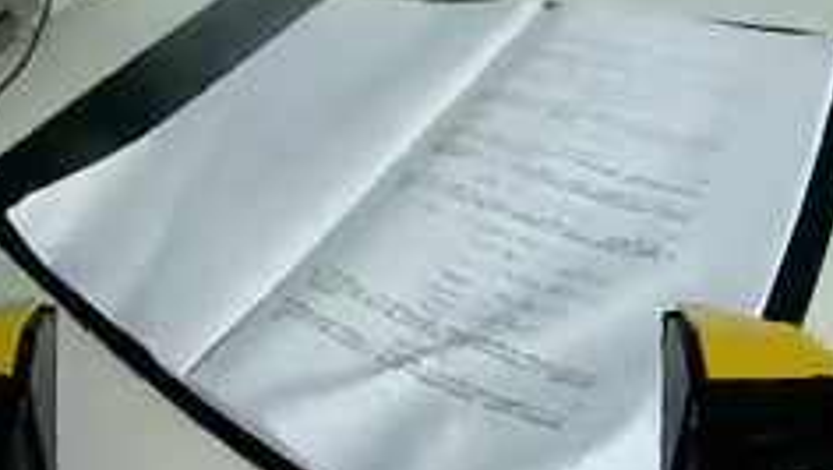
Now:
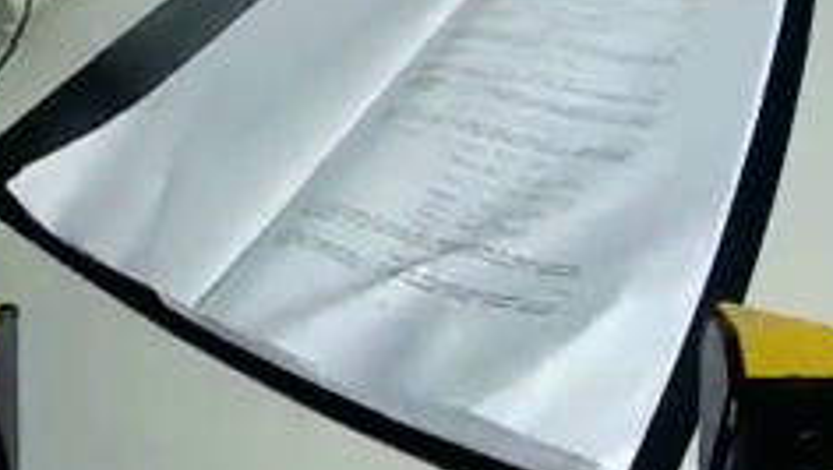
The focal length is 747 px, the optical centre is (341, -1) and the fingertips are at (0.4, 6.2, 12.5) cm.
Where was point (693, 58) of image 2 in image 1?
[737, 144]
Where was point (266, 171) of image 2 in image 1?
[272, 230]
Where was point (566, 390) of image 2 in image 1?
out of view
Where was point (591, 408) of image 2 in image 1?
out of view
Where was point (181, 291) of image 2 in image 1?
[175, 353]
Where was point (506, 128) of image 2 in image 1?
[530, 209]
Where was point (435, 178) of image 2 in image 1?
[450, 259]
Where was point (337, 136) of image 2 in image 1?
[350, 199]
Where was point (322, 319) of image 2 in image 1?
[319, 405]
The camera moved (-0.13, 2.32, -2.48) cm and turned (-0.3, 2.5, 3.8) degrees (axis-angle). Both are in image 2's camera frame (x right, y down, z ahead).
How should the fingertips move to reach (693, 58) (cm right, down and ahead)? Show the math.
Same point in image 1: (737, 144)
Lens distortion: too large to triangulate
Depth by eye ≈ 32.4 cm
Right of the camera ≈ 16.6 cm
Down from the camera ≈ 2.8 cm
Offset = (right, down, depth) - fingertips = (16.6, 2.8, 32.4) - (0.4, 6.2, 12.5) = (16.2, -3.4, 19.9) cm
Would closing now pinch that exact spot? no
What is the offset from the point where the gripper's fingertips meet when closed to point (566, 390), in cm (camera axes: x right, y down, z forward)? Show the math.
Same point in image 1: out of view, so can't triangulate
Depth by eye ≈ 19.8 cm
Right of the camera ≈ 6.8 cm
Down from the camera ≈ 11.9 cm
Offset = (right, down, depth) - fingertips = (6.8, 11.9, 19.8) - (0.4, 6.2, 12.5) = (6.4, 5.7, 7.3) cm
Would closing now pinch that exact spot? no
